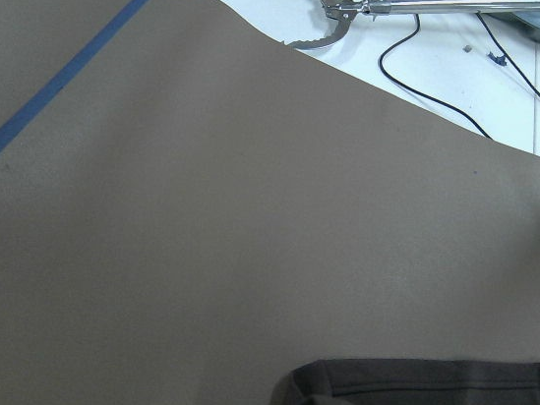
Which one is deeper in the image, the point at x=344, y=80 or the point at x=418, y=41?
The point at x=418, y=41

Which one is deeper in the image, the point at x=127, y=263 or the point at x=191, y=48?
The point at x=191, y=48

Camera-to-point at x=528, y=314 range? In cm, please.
27.9cm

